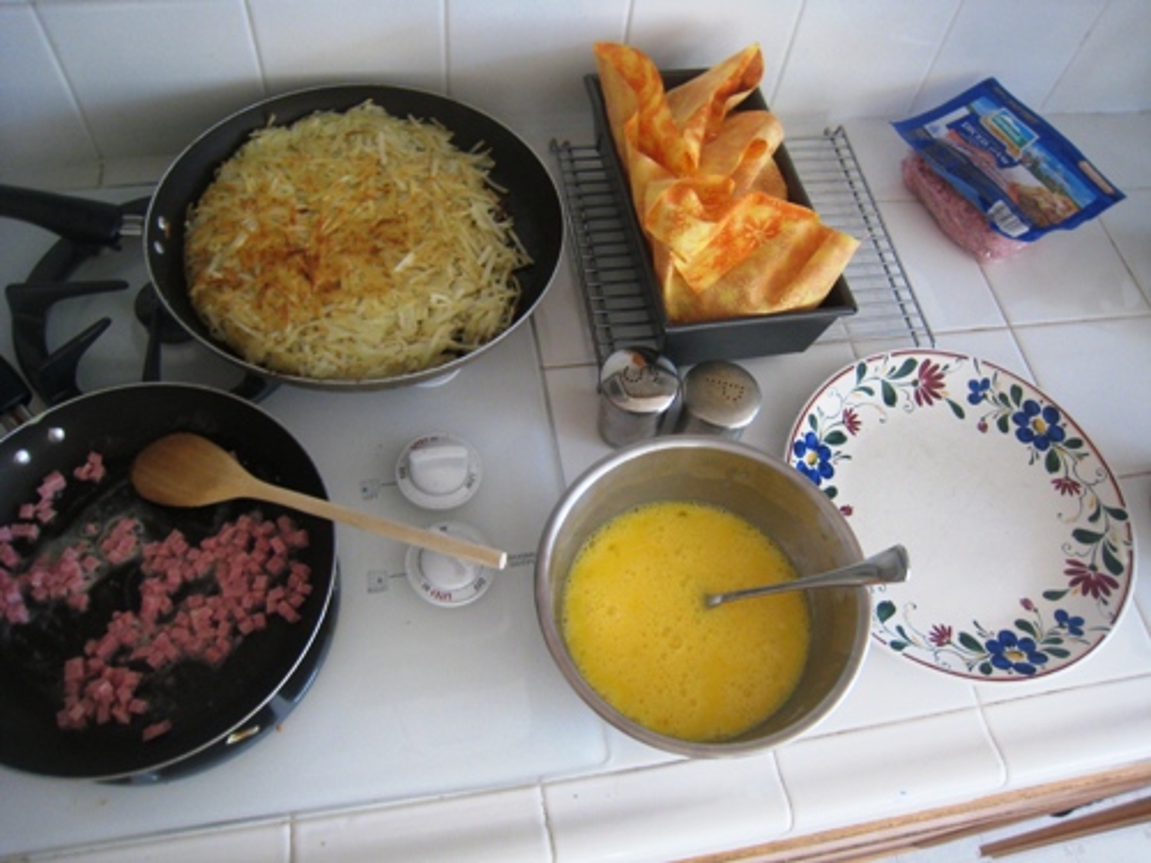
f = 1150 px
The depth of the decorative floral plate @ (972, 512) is 0.923 m.
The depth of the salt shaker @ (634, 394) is 0.833 m.
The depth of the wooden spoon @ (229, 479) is 0.794 m.
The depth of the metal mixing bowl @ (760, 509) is 0.831 m.
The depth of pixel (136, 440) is 0.828 m.
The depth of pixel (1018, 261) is 1.065 m.
